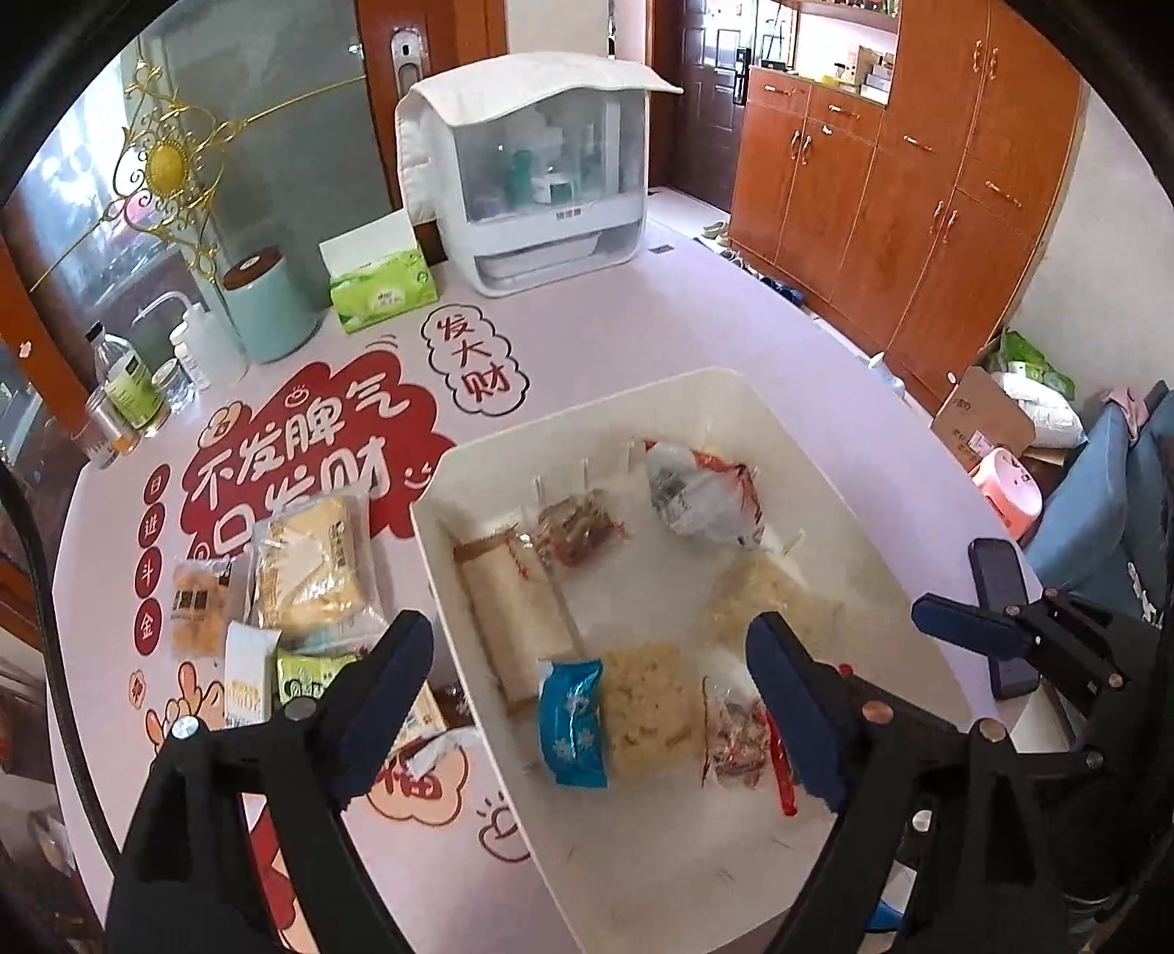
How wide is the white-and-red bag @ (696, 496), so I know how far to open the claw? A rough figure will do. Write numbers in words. two inches
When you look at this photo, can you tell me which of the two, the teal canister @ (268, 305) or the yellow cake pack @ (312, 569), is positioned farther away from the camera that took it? the teal canister
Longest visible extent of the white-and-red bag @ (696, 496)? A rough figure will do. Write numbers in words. three inches
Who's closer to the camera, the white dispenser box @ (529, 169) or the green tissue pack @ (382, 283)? the white dispenser box
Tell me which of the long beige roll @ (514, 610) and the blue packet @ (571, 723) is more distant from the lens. the long beige roll
